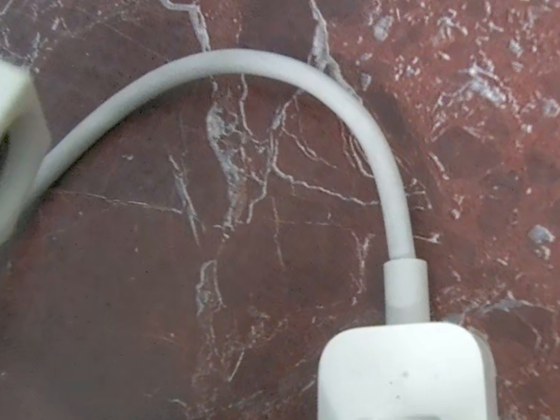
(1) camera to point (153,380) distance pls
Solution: about 17.2 centimetres
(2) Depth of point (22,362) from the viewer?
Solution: about 19.8 centimetres
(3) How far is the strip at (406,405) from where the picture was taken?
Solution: about 10.7 centimetres
